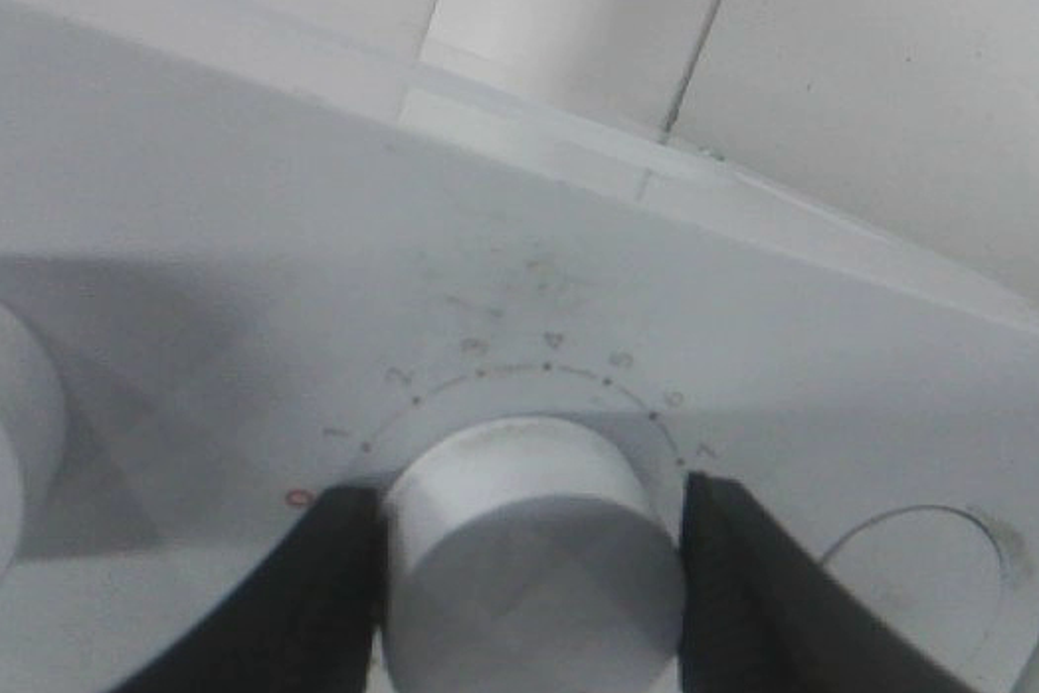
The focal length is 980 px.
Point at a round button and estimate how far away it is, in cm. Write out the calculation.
Pixel: (537, 589)
Edges: (390, 583), (681, 583)
Span in pixels = 681 - 390 = 291 px
Real span ≈ 3.3 cm
Depth = focal length × real span / span in pixels = 980 × 3.3 / 291 = 11.1 cm
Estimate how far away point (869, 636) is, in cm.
8.4
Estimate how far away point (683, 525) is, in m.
0.116
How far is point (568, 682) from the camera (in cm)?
11.3
